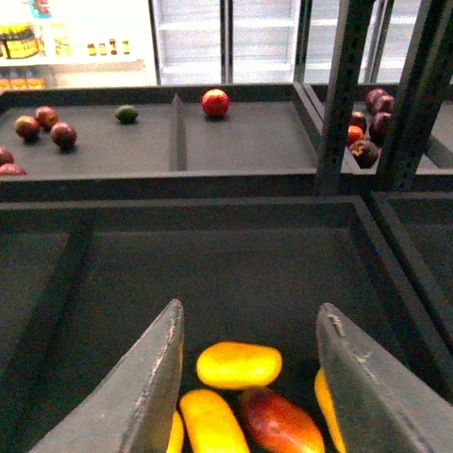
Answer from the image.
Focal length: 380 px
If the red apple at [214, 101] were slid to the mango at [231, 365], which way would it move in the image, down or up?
down
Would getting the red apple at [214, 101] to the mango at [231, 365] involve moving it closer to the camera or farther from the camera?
closer
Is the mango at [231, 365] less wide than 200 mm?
yes
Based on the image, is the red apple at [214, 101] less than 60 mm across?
no
